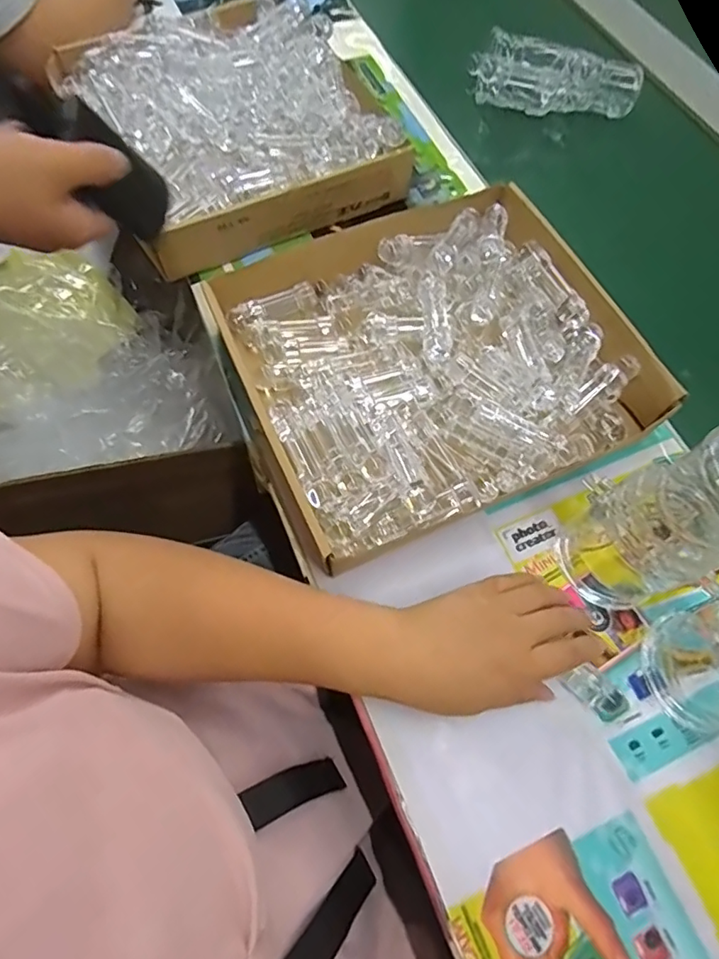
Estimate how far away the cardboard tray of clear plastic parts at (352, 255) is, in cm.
45.7
